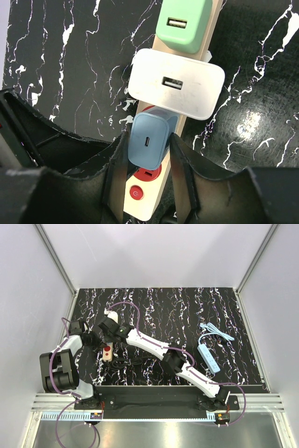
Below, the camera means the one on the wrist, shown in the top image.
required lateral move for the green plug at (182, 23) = Right.
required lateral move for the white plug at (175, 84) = Right.
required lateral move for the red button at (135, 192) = Left.
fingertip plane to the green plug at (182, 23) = 3 centimetres.
